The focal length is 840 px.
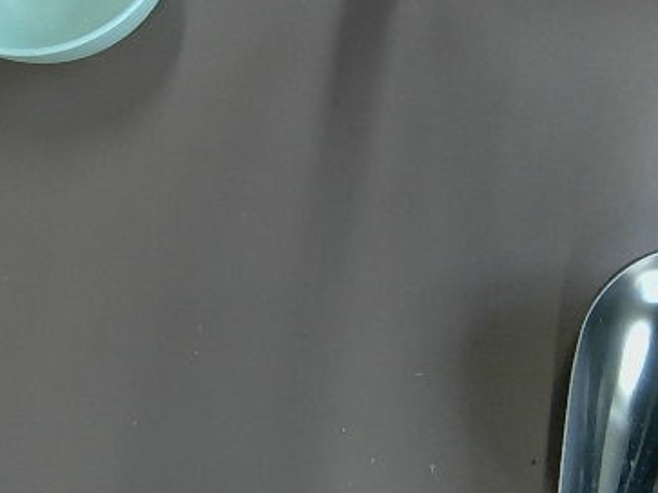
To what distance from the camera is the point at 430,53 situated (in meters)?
0.41

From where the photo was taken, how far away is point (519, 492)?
38.6cm

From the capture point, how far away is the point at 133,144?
412 mm

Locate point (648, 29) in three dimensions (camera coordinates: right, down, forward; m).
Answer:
(0.154, -0.105, 0.412)

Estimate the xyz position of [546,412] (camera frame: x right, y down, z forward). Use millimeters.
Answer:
(99, 76, 390)

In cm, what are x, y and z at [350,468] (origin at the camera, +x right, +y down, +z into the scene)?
(1.0, 10.2, 38.9)

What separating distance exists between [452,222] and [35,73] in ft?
0.73

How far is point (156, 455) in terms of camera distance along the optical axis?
1.287 feet

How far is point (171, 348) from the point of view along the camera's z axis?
0.40m

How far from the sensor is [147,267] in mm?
404

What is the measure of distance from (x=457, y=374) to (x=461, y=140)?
0.11 m

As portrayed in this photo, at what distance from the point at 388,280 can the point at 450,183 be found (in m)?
0.06

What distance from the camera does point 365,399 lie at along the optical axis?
39.3 centimetres

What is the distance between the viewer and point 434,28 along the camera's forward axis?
1.364 feet

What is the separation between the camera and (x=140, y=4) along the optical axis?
0.36 metres

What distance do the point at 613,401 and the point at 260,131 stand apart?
20.3cm

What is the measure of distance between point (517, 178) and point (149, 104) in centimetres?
18.4

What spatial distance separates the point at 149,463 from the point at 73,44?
7.67 inches
